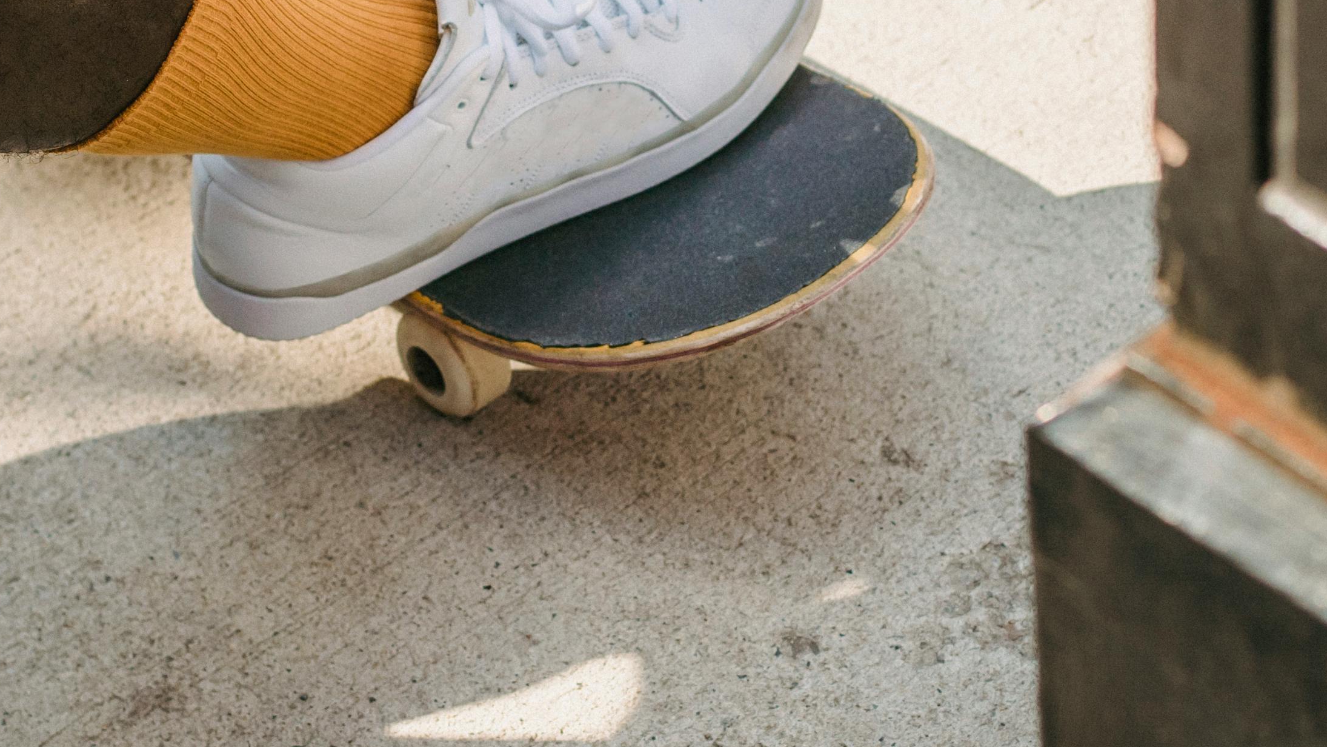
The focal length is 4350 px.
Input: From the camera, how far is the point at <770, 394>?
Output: approx. 1.89 m
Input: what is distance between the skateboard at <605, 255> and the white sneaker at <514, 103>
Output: approx. 0.08 m
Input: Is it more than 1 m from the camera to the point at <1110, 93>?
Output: yes
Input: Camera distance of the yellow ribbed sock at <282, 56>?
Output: approx. 1.74 m
